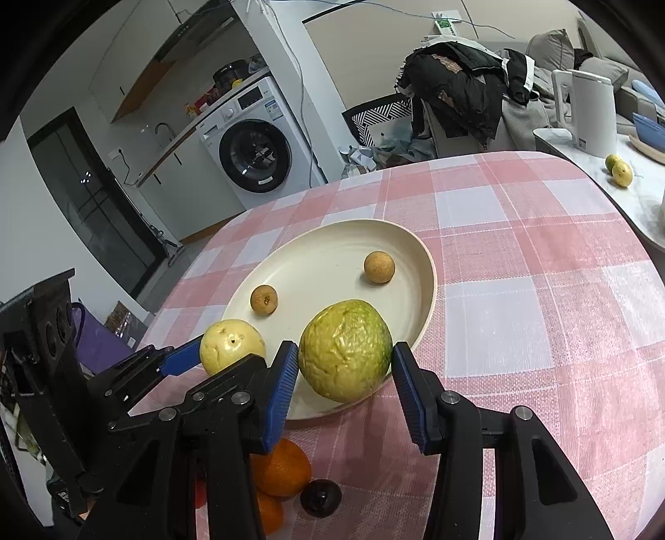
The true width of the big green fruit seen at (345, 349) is four centimetres.
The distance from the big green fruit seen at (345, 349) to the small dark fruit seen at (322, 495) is eight centimetres.
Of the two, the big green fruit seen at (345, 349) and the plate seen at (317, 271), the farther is the plate.
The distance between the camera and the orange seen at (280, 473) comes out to ten centimetres.
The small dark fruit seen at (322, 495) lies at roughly ten centimetres from the camera.
